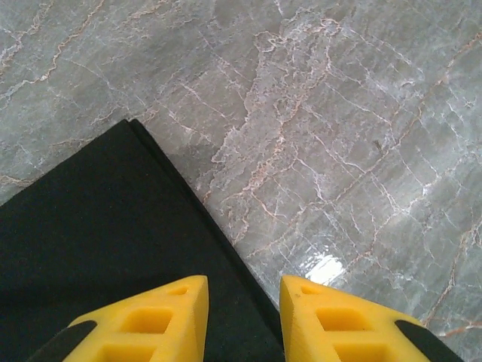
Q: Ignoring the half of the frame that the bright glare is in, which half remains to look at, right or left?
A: left
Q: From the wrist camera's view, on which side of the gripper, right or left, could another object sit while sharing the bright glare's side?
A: right
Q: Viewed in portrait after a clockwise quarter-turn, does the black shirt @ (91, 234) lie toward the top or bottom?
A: top
